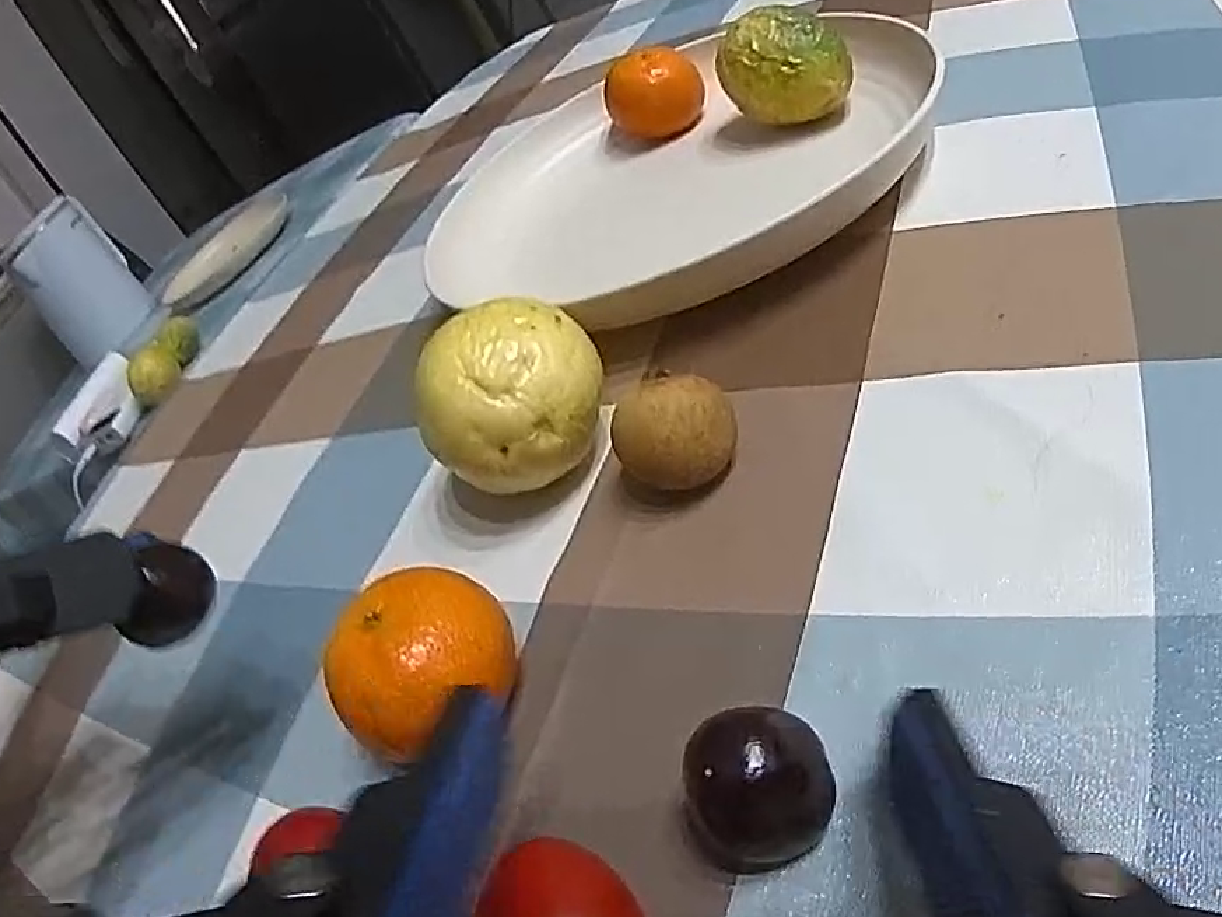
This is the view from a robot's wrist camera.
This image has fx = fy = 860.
Question: Which direction, left or right, in the image should the wrinkled green-yellow fruit located at (787, 65) be carried to place it onto the yellowish fruit located at (507, 374)?
Answer: left

Question: Would the wrinkled green-yellow fruit located at (787, 65) have to move rightward in the image to sit directly above or below the yellowish fruit located at (507, 374)?
Answer: no

